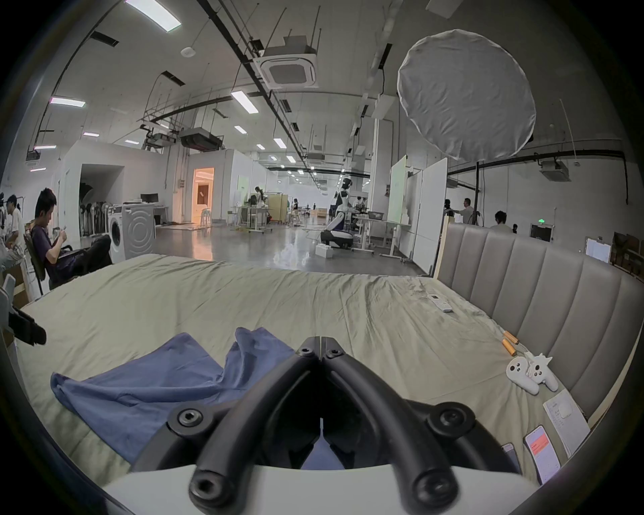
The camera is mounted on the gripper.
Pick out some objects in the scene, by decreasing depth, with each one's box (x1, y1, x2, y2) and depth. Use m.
ceiling air conditioner: [307, 152, 326, 164]; 7.142 m
ceiling air conditioner: [178, 127, 223, 152]; 4.856 m
whiteboard: [387, 155, 407, 224]; 3.711 m
white box: [315, 243, 333, 258]; 3.203 m
whiteboard: [413, 158, 447, 273]; 2.511 m
white remote control: [429, 294, 452, 312]; 0.668 m

